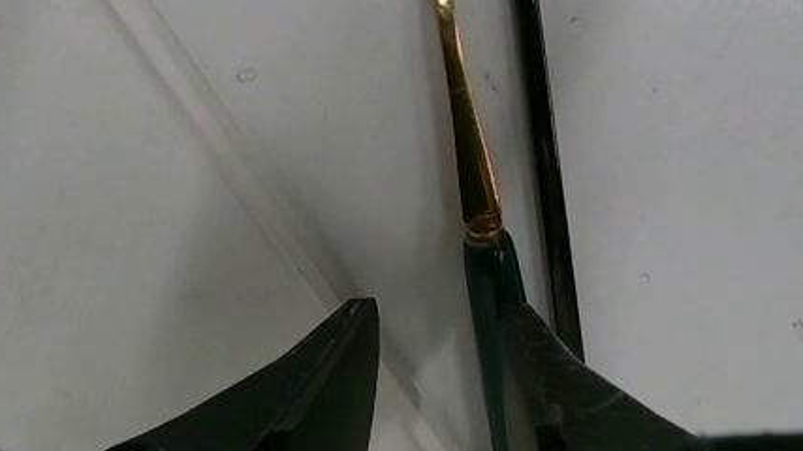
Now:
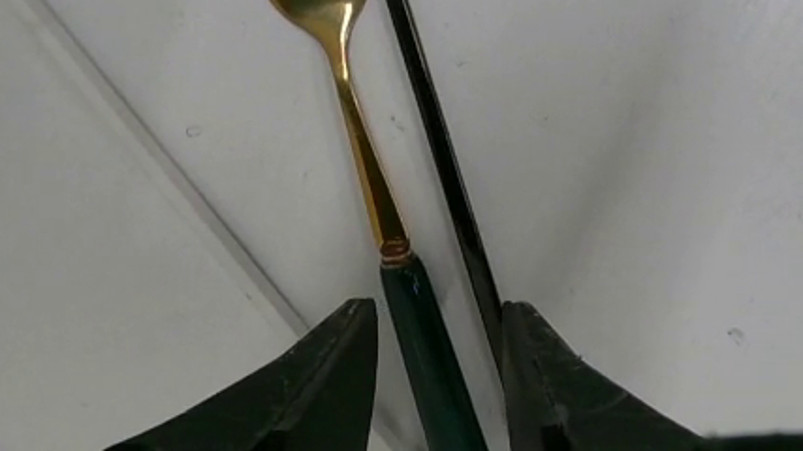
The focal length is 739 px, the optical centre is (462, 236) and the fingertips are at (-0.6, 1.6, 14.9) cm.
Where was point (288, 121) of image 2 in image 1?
[370, 70]
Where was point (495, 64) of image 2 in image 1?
[612, 22]
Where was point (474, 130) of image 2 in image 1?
[578, 97]
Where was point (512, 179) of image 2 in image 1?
[609, 154]
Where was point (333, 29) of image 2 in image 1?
out of view
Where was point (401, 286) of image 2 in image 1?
[484, 269]
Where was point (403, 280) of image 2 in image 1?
[481, 263]
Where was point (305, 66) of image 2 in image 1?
[397, 5]
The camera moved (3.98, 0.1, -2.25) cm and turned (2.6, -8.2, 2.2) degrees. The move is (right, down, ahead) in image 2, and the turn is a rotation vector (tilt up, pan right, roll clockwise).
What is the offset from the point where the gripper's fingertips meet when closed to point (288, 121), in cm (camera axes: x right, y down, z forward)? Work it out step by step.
In image 1: (370, 70)
Lens distortion: small
Without the rotation = (370, 70) rotated by (-2.6, 8.2, -2.2) degrees = (471, 108)
Disparity in x = 471 - 288 = 183 px
Pixels from centre = 471 - 462 = 9 px
Depth = (focal length * move right - pixels from centre * move ahead) / disparity = (739 * 3.98 - 9 * (-2.25)) / 183 = (2941.22 - (-20.25)) / 183 = 2961.47 / 183 = 16.2 cm
Right of the camera = (x - centre x) * depth / focal length = (288 - 462) * 16.2 / 739 = -3.8 cm
Down from the camera = (y - centre y) * depth / focal length = (121 - 236) * 16.2 / 739 = -2.5 cm
From the fingertips = (right, down, depth) - fingertips = (-3.8, -2.5, 16.2) - (-0.6, 1.6, 14.9) = (-3.2, -4.1, 1.3) cm
If I closed now, would that point be between the fingertips? no
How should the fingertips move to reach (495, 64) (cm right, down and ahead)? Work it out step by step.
In image 1: (612, 22)
Lens distortion: small
Without the rotation = (612, 22) rotated by (-2.6, 8.2, -2.2) degrees = (715, 42)
Disparity in x = 715 - 495 = 220 px
Pixels from centre = 715 - 462 = 253 px
Depth = (focal length * move right - pixels from centre * move ahead) / disparity = (739 * 3.98 - 253 * (-2.25)) / 220 = (2941.22 - (-569.25)) / 220 = 3510.47 / 220 = 16.0 cm
Right of the camera = (x - centre x) * depth / focal length = (495 - 462) * 16.0 / 739 = 0.7 cm
Down from the camera = (y - centre y) * depth / focal length = (64 - 236) * 16.0 / 739 = -3.7 cm
From the fingertips = (right, down, depth) - fingertips = (0.7, -3.7, 16.0) - (-0.6, 1.6, 14.9) = (1.3, -5.3, 1.1) cm
If I closed now, would that point be between the fingertips? no
